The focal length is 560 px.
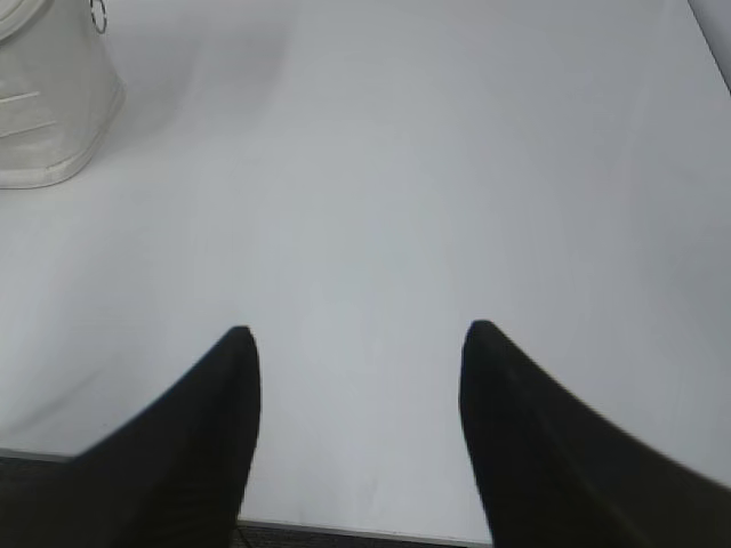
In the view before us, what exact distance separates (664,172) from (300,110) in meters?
0.310

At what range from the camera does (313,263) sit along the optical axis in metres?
0.405

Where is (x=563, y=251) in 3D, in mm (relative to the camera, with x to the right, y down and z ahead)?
(142, -1, 407)

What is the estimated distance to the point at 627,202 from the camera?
0.433m

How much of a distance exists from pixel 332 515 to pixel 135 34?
1.697 feet

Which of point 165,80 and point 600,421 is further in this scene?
point 165,80

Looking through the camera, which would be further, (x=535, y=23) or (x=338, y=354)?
(x=535, y=23)

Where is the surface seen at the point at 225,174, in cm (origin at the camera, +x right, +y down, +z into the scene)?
(-11.7, -6.5, 46.2)

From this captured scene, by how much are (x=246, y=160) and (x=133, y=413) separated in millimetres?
222

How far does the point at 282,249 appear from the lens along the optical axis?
1.356 ft

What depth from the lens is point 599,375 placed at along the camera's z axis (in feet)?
1.148

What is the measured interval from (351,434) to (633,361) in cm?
18.3

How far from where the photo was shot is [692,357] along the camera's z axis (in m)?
0.356

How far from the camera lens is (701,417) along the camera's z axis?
1.094 ft

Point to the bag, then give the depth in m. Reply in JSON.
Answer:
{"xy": [53, 102], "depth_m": 0.411}

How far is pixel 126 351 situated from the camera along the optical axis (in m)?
0.367

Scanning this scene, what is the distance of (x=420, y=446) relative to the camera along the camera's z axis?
0.325 meters

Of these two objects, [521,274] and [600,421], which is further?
[521,274]
